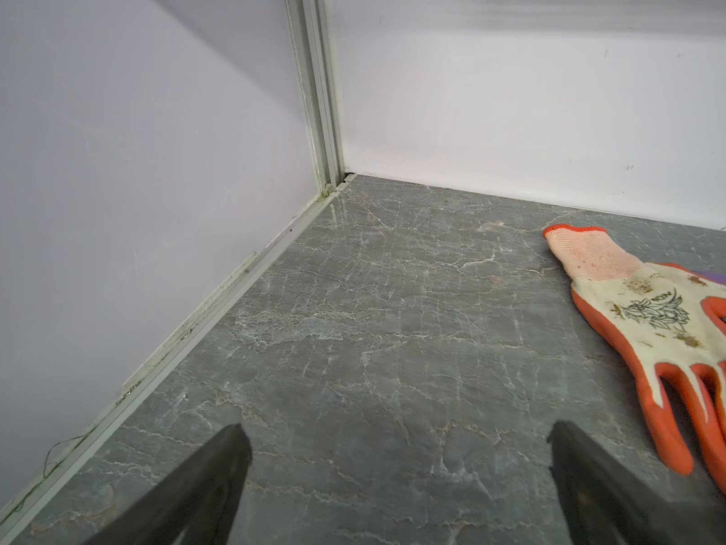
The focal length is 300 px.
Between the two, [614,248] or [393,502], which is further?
[614,248]

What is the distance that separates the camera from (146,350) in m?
0.294

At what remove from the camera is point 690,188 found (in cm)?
31.6

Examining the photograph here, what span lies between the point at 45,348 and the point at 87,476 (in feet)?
0.283

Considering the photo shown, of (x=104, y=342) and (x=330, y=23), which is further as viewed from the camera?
(x=330, y=23)

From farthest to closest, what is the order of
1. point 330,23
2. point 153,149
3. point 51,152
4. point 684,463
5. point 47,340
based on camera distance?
point 330,23, point 153,149, point 47,340, point 51,152, point 684,463

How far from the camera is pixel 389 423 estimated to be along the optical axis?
0.200 m

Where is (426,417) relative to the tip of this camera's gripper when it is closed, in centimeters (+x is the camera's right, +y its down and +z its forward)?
(3.4, 3.9, 10.5)

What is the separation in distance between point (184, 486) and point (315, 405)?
147mm

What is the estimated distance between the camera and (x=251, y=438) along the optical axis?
0.671 feet

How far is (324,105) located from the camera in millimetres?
430

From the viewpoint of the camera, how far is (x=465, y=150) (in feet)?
1.323

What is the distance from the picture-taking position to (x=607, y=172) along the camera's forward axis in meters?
0.345

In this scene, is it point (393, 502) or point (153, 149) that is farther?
point (153, 149)

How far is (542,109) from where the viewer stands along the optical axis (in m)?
0.339

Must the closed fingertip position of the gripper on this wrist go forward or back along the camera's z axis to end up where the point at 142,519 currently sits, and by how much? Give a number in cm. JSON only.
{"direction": "back", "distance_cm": 2.9}

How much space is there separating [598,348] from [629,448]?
0.069 metres

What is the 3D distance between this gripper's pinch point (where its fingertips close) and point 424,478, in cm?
10.6

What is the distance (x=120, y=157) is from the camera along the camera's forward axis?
0.241 m

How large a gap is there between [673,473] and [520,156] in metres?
0.333

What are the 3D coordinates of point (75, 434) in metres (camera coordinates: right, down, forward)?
(-0.215, 0.114, 0.255)

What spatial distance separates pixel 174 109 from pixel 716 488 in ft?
1.426

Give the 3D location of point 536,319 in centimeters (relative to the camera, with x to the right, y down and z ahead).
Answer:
(14.6, 3.7, 24.3)

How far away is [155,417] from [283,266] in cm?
15.2

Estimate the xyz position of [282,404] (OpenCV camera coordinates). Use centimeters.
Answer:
(-5.4, 8.5, 21.9)

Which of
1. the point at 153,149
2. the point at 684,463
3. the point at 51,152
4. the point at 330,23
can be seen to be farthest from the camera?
the point at 330,23

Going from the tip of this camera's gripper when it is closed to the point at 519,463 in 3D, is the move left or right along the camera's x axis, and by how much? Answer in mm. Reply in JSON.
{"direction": "right", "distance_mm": 84}
